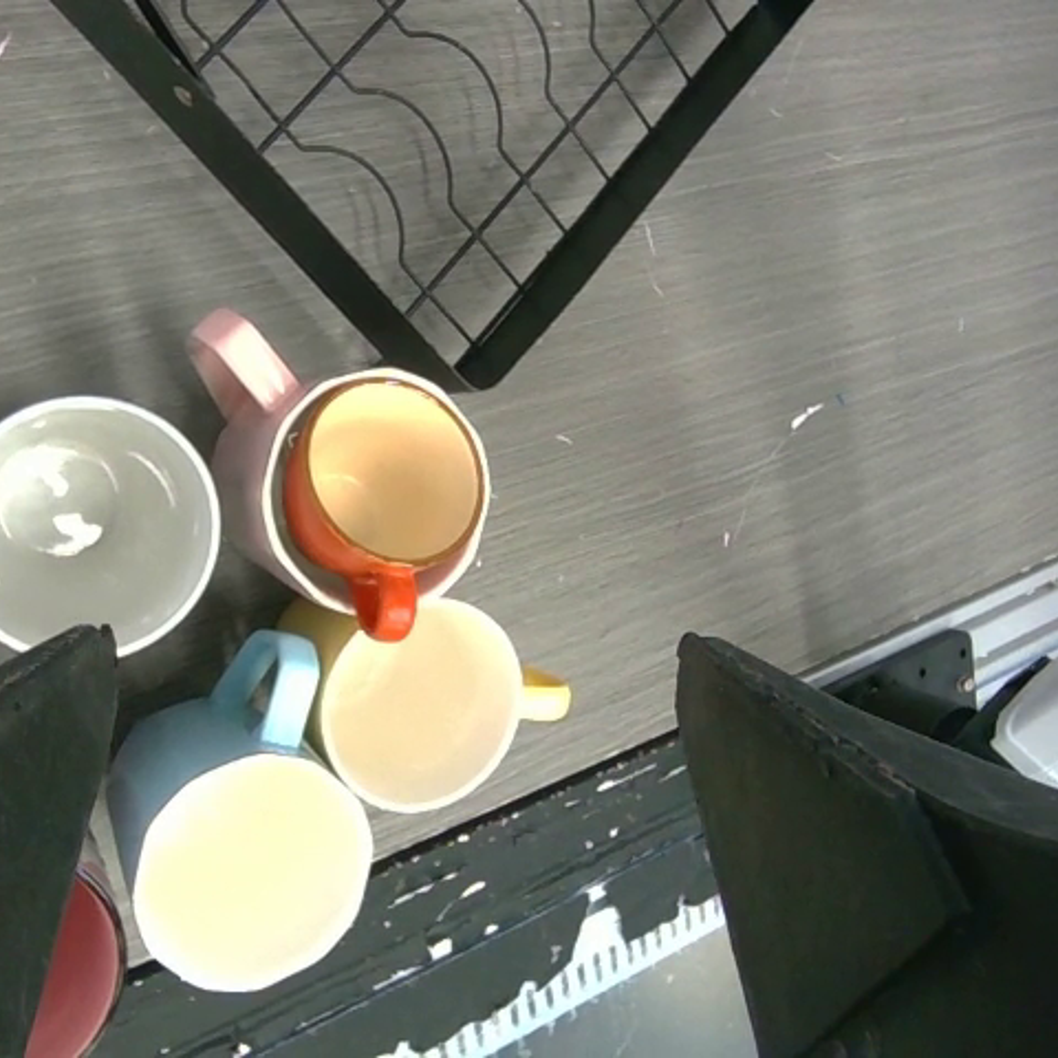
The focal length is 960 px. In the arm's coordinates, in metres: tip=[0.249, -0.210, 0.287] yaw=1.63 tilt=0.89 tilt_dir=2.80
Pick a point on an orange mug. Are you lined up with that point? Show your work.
Orange mug: pixel (386, 468)
Where the gripper would land, going straight down: (157, 551)
Offset right in the image: about 0.067 m
Offset up in the image: about 0.027 m
Image right, in the arm's axes = (cos(yaw), sin(yaw)) = (cos(1.63), sin(1.63)) = (-0.059, 0.998)
Image up, in the arm's axes = (-sin(yaw), cos(yaw)) = (-0.998, -0.059)
Move = offset right * image right + offset up * image up = 0.067 * (-0.059, 0.998) + 0.027 * (-0.998, -0.059) = (-0.031, 0.065) m
New position = tip + move = (0.249, -0.210) + (-0.031, 0.065) = (0.218, -0.145) m
Distance to move = sqrt((-0.031)^2 + 0.065^2) = 0.072 m
Lined up (within 0.02 m)? 0.072 >= 0.02, so no
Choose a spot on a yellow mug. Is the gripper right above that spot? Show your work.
Yellow mug: pixel (426, 699)
Where the gripper would land, going straight down: (157, 551)
Offset right in the image: about 0.096 m
Offset up in the image: about -0.059 m
Image right, in the arm's axes = (cos(yaw), sin(yaw)) = (cos(1.63), sin(1.63)) = (-0.059, 0.998)
Image up, in the arm's axes = (-sin(yaw), cos(yaw)) = (-0.998, -0.059)
Move = offset right * image right + offset up * image up = 0.096 * (-0.059, 0.998) + (-0.059) * (-0.998, -0.059) = (0.053, 0.099) m
New position = tip + move = (0.249, -0.210) + (0.053, 0.099) = (0.302, -0.111) m
Distance to move = sqrt(0.053^2 + 0.099^2) = 0.112 m
Lined up (within 0.02 m)? 0.112 >= 0.02, so no
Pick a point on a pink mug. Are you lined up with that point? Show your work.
Pink mug: pixel (263, 397)
Where the gripper would land, going straight down: (157, 551)
Offset right in the image: about 0.033 m
Offset up in the image: about 0.050 m
Image right, in the arm's axes = (cos(yaw), sin(yaw)) = (cos(1.63), sin(1.63)) = (-0.059, 0.998)
Image up, in the arm's axes = (-sin(yaw), cos(yaw)) = (-0.998, -0.059)
Move = offset right * image right + offset up * image up = 0.033 * (-0.059, 0.998) + 0.050 * (-0.998, -0.059) = (-0.052, 0.030) m
New position = tip + move = (0.249, -0.210) + (-0.052, 0.030) = (0.197, -0.180) m
Distance to move = sqrt((-0.052)^2 + 0.030^2) = 0.060 m
Lined up (within 0.02 m)? 0.060 >= 0.02, so no
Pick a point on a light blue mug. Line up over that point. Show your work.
Light blue mug: pixel (236, 821)
Where the gripper would land, going straight down: (157, 551)
Offset right in the image: about 0.021 m
Offset up in the image: about -0.089 m
Image right, in the arm's axes = (cos(yaw), sin(yaw)) = (cos(1.63), sin(1.63)) = (-0.059, 0.998)
Image up, in the arm's axes = (-sin(yaw), cos(yaw)) = (-0.998, -0.059)
Move = offset right * image right + offset up * image up = 0.021 * (-0.059, 0.998) + (-0.089) * (-0.998, -0.059) = (0.088, 0.026) m
New position = tip + move = (0.249, -0.210) + (0.088, 0.026) = (0.337, -0.184) m
Distance to move = sqrt(0.088^2 + 0.026^2) = 0.092 m
Lined up before the move (within 0.02 m)? 0.092 >= 0.02, so no
